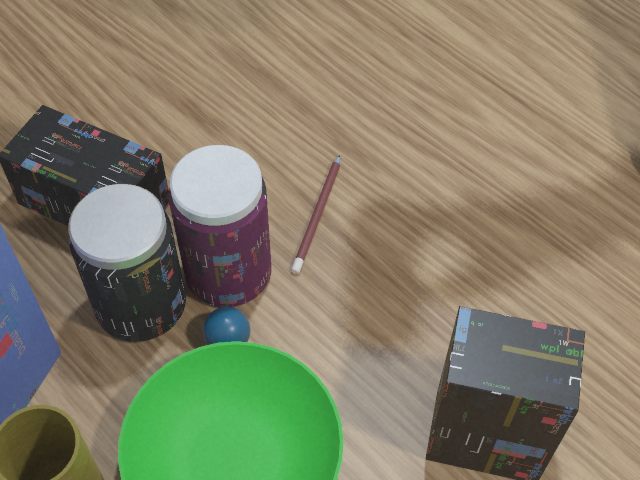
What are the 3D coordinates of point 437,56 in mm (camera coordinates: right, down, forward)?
(132, -207, 1078)

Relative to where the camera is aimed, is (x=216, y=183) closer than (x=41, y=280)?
Yes

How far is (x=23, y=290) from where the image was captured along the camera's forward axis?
2.500ft

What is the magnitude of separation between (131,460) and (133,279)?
0.147 m

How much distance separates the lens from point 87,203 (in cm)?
79.2

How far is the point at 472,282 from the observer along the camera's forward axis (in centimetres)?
91.2

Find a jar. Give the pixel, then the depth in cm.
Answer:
(221,224), 78.3 cm

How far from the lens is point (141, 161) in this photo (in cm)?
89.2

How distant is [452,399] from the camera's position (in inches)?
27.84

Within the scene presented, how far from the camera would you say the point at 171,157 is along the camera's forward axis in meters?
0.994

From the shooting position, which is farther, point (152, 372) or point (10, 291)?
point (152, 372)

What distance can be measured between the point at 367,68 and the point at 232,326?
375 millimetres

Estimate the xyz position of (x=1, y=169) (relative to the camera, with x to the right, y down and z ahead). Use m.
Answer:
(-0.328, -0.073, 0.984)

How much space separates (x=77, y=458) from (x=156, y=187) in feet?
0.983

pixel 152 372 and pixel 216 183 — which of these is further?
pixel 152 372

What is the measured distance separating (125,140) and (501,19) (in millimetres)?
474

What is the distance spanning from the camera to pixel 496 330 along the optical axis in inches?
27.98

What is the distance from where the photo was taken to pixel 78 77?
3.464 feet
